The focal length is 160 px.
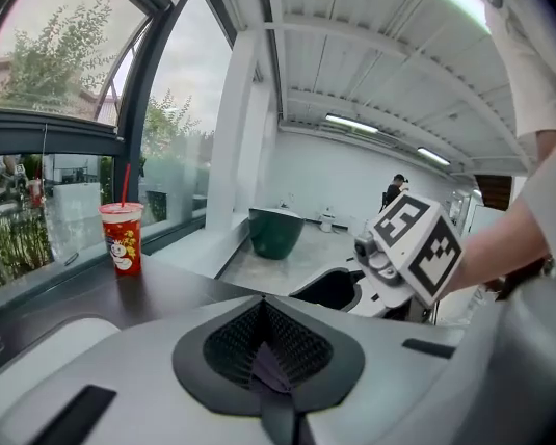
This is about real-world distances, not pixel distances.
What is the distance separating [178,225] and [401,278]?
1.526m

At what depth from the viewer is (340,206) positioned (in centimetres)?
408.8

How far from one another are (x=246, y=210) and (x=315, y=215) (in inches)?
91.96

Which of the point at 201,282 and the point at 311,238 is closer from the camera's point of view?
the point at 201,282

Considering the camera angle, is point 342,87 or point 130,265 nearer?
point 130,265

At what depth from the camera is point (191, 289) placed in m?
0.261

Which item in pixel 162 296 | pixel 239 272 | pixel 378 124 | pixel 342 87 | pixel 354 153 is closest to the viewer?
pixel 162 296

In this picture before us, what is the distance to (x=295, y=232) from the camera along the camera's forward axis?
187.9 cm

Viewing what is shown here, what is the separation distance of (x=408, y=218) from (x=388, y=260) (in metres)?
0.044

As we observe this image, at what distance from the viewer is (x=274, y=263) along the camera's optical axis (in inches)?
82.63

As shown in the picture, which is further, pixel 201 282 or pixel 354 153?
pixel 354 153

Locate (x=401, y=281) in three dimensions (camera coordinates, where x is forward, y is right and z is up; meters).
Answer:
(0.120, 0.113, -0.053)

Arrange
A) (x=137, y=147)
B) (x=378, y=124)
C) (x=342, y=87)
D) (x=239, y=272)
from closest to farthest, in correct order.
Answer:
(x=137, y=147), (x=239, y=272), (x=342, y=87), (x=378, y=124)

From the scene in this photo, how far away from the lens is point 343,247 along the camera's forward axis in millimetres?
3096

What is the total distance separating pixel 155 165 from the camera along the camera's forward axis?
2.784 feet

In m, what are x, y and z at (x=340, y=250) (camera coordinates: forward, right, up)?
(2.973, 1.222, -0.536)

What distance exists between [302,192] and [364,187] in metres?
1.694

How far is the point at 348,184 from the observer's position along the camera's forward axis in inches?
156.82

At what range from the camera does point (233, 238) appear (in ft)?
5.496

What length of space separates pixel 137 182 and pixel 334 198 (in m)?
4.129

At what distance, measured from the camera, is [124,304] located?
171 millimetres

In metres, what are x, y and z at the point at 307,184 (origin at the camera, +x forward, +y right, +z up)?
(4.037, 0.767, 0.990)

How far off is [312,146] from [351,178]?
1.343 meters
